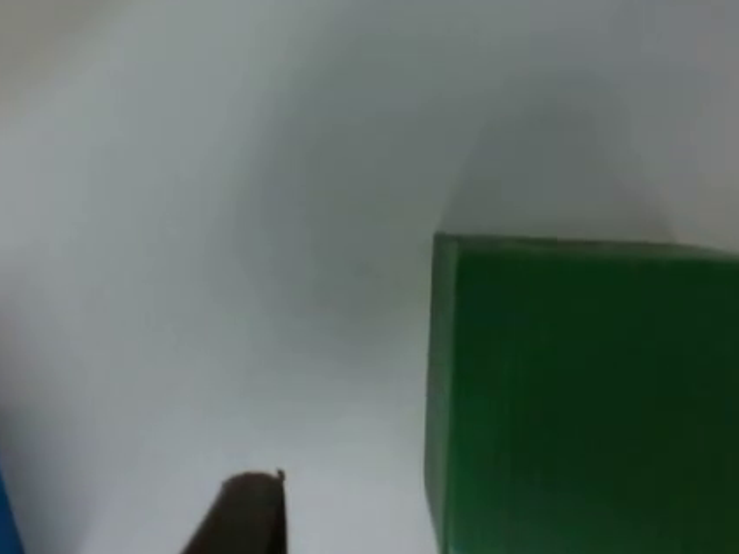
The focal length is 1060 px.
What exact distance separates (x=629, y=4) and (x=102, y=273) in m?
0.115

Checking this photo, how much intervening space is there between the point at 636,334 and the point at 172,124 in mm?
99

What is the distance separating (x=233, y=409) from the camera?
21.1cm

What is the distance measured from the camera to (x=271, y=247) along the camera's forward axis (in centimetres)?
20.9

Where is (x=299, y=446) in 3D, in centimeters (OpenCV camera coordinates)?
(-1.4, 3.4, 21.2)

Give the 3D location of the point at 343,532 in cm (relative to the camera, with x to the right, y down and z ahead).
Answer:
(-0.5, 5.1, 21.3)

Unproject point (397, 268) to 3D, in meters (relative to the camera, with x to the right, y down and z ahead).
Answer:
(0.006, -0.002, 0.210)

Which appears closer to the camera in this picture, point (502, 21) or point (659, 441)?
point (659, 441)

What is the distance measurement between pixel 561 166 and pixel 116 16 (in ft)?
0.301

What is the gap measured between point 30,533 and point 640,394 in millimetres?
125

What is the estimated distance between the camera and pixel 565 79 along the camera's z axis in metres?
0.207

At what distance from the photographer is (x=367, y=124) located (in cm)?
20.8

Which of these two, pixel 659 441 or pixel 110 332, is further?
pixel 110 332

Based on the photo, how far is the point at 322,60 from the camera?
207 mm

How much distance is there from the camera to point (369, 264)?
0.209 metres

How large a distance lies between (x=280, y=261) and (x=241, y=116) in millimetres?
30

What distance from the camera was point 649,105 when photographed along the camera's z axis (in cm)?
20.8

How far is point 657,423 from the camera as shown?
0.161 m

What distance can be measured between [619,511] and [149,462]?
0.095 metres

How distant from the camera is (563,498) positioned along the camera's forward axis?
16.2 cm

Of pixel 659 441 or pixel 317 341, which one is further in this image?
pixel 317 341
